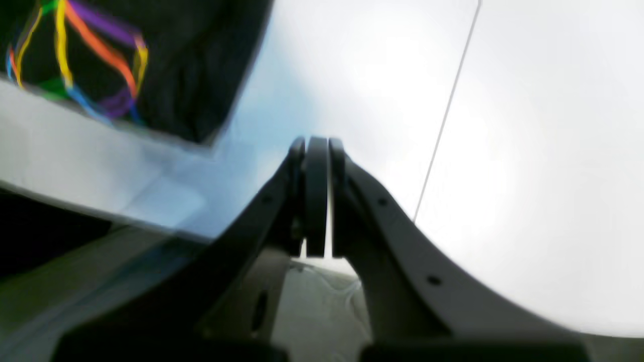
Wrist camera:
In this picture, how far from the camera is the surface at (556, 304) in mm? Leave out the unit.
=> 196
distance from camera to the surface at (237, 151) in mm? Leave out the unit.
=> 208
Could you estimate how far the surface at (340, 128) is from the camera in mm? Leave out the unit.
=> 193
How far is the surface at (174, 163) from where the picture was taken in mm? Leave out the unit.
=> 219
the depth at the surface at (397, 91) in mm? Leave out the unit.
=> 181
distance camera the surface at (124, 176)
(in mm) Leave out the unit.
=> 229
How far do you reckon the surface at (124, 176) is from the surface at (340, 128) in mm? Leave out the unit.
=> 185
